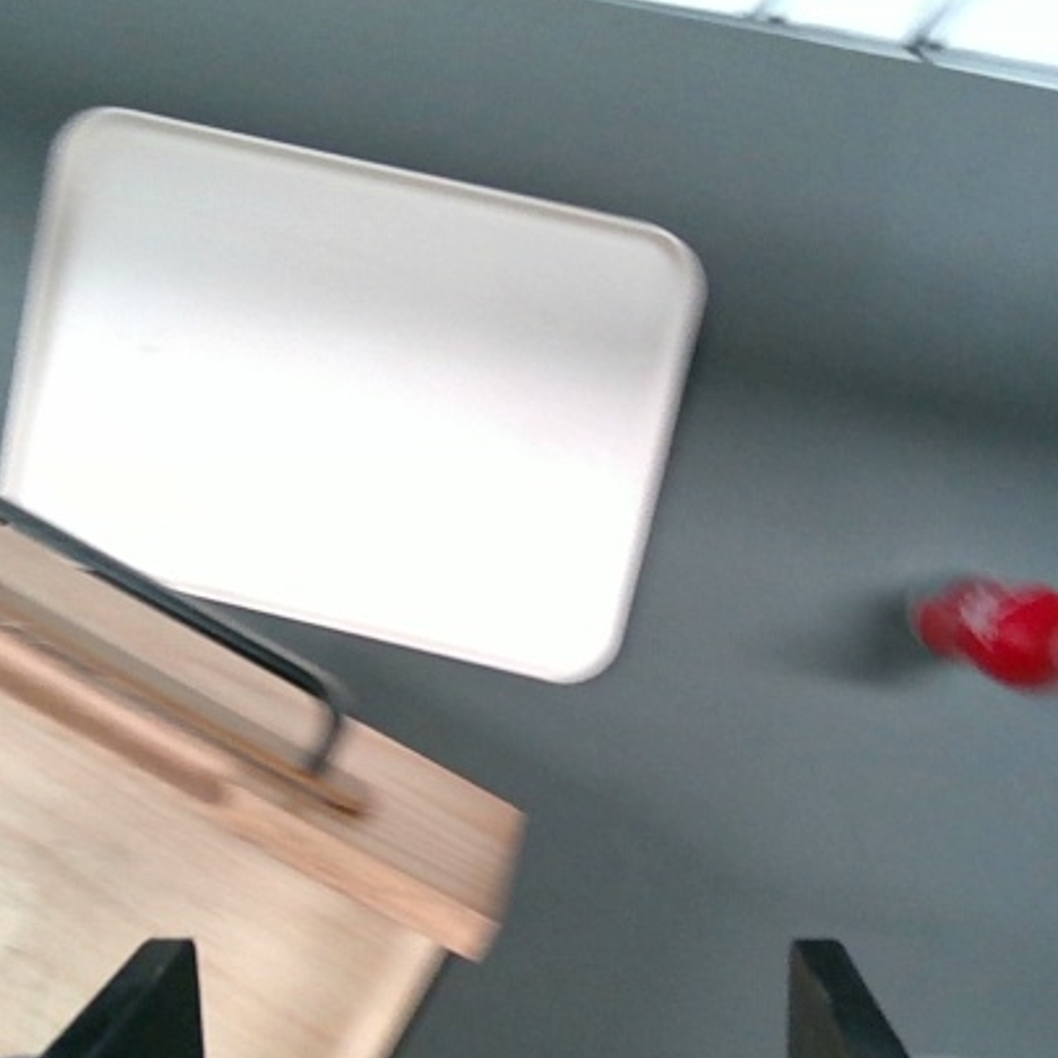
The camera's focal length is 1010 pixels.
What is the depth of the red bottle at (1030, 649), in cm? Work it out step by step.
Real size ≈ 4.8 cm
Opposite edges: (1025, 685), (1039, 587)
Size in pixels = √((1039 - 1025)² + (685 - 587)²) = 99 px
Distance from the camera = focal length × real size / size in pixels = 1010 × 4.8 / 99 = 49.0 cm
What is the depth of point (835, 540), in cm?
60.3
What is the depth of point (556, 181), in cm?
59.0
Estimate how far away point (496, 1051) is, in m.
0.636
